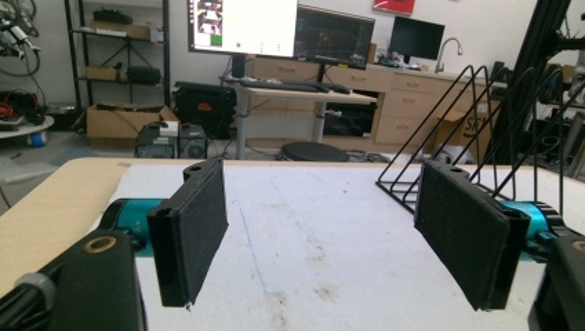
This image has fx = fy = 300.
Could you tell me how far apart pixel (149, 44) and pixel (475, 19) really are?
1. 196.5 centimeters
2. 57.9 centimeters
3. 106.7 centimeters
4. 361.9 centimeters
4.
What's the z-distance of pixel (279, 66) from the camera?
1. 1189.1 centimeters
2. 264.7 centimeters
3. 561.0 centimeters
2.
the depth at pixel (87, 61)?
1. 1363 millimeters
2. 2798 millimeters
2.
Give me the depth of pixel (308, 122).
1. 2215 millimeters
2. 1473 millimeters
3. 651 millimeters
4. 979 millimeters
1.
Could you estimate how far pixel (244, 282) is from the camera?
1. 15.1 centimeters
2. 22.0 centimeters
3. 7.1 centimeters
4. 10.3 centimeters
2.
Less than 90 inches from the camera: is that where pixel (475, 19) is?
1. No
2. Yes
1.
